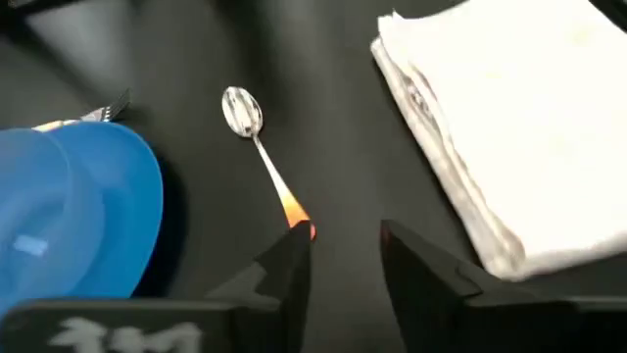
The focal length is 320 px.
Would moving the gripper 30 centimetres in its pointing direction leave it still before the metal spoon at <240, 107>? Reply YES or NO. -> NO
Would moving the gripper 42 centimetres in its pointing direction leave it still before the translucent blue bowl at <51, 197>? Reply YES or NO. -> NO
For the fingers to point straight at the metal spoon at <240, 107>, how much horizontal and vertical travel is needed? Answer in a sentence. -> Jog 8.2 centimetres left and 1.3 centimetres up.
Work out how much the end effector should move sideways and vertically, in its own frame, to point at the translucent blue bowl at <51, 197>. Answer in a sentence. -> The alignment correction needed for the translucent blue bowl at <51, 197> in the end effector's frame is 27.3 centimetres left and 7.2 centimetres down.
